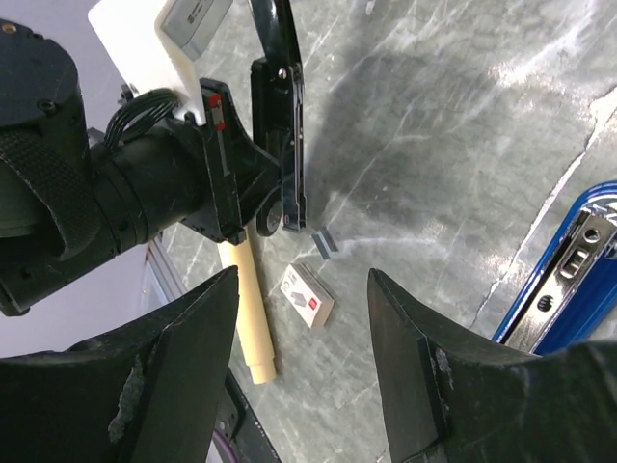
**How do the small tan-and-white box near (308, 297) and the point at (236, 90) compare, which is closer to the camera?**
small tan-and-white box near (308, 297)

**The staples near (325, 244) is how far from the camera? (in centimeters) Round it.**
33

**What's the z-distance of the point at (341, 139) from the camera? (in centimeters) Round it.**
31

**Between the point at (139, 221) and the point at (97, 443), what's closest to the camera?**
point at (97, 443)

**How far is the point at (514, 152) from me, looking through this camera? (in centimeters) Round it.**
21

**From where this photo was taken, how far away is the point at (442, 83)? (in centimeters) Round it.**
24

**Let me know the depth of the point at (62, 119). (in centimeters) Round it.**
12

